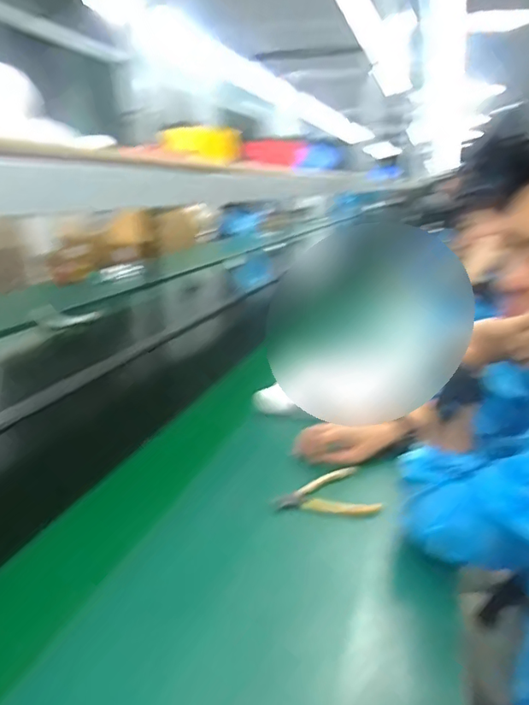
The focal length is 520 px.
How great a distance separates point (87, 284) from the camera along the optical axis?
243.9cm

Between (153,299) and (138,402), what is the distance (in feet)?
4.170

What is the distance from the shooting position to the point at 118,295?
8.196 feet

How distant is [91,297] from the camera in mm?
2489

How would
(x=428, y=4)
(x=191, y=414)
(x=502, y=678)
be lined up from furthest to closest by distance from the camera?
(x=428, y=4) > (x=191, y=414) > (x=502, y=678)

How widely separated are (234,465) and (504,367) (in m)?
0.469

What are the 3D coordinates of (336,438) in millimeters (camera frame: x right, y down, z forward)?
(120, 145, 848)

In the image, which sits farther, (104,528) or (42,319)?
(42,319)

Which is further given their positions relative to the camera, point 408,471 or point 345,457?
point 345,457

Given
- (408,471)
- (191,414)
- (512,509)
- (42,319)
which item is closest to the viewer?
(512,509)

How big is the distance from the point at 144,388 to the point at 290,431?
54.1 cm

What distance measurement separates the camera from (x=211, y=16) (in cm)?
207.9

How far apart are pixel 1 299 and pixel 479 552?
2.183 m

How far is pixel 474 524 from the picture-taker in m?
0.557

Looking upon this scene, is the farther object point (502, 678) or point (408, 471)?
point (502, 678)

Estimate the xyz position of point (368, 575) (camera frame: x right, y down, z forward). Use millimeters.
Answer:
(127, 272, 607)

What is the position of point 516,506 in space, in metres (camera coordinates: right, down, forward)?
(0.273, 0.166, 0.536)

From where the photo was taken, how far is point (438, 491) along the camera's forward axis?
59.2 cm

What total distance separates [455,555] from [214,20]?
2.170 meters

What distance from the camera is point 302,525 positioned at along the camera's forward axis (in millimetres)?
699

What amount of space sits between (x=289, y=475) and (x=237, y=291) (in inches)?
81.81

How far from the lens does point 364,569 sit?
2.017ft

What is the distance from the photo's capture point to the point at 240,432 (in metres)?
0.915
